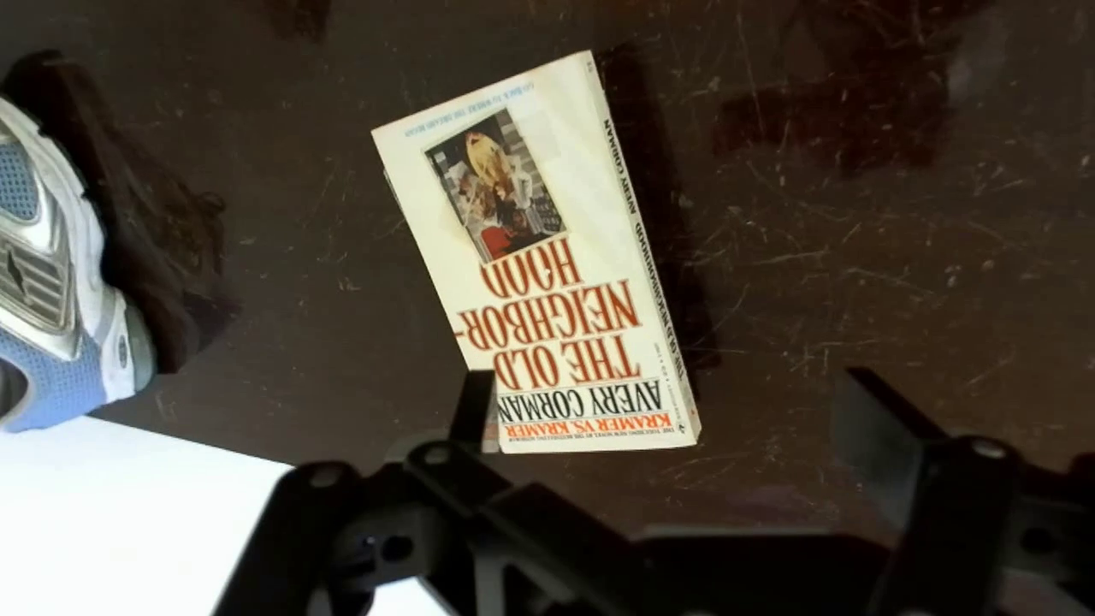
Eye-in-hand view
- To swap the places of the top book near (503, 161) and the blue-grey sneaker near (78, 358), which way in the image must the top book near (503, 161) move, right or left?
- left
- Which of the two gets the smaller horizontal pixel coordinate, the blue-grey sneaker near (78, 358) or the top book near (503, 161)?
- the blue-grey sneaker
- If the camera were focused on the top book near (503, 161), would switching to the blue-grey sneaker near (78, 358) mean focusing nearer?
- no
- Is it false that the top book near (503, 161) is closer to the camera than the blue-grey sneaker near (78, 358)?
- no
